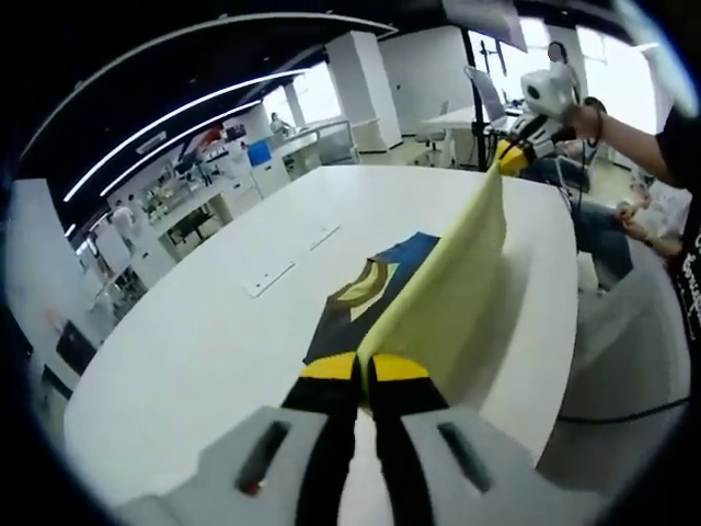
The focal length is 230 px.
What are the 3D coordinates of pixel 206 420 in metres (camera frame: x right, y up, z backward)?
(-0.262, -0.270, -0.254)

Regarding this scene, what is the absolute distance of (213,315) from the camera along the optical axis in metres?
0.47

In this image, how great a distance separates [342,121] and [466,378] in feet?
9.53

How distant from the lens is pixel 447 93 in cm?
335.1

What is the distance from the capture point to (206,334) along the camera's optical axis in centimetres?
41.9

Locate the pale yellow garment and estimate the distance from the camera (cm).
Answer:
(444, 301), 15.3 cm

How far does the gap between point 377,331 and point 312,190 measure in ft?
2.93

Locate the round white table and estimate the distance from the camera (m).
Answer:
[197, 351], 0.384 m

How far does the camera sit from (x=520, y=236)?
40.8cm

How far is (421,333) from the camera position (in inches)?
5.47

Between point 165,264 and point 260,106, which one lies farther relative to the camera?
point 260,106

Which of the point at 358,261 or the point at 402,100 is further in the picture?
the point at 402,100

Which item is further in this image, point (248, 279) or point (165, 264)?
point (165, 264)

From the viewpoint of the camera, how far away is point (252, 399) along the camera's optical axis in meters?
0.28

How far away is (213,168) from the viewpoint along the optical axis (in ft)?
14.01

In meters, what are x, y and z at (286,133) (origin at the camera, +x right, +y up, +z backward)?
(-1.730, 2.936, -4.587)

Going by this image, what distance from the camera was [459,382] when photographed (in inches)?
9.52

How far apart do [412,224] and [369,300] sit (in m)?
0.24

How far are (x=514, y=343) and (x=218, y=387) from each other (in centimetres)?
48.0
